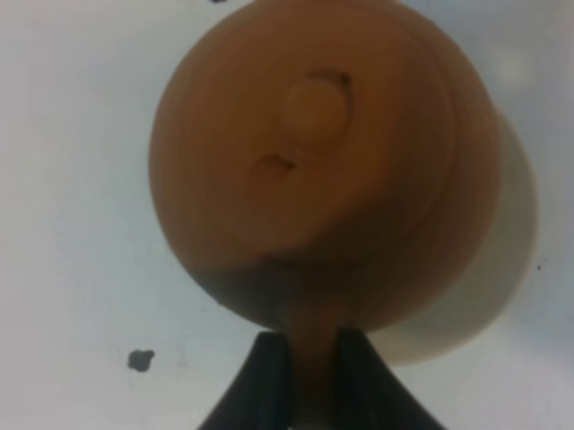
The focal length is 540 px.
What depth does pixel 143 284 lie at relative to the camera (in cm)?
20.7

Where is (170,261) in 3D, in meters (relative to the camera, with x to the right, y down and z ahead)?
(-0.044, 0.016, 0.206)

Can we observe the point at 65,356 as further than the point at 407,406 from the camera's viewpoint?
Yes

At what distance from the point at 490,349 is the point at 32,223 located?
178 millimetres

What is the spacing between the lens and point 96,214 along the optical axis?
20.9 cm

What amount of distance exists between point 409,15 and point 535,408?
14.9 centimetres

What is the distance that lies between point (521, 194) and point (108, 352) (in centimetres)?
16.4

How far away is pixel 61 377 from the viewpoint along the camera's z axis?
0.209 metres

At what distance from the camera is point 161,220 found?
19.4 centimetres

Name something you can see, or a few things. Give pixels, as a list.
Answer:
- brown teapot [314,178]

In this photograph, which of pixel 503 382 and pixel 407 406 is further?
pixel 503 382

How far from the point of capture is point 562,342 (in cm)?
19.6

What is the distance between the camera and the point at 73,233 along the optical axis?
0.209 m

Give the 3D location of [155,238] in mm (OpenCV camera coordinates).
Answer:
(-49, 8, 207)

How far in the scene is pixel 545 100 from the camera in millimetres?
198

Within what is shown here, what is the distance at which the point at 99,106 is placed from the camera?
20.9cm
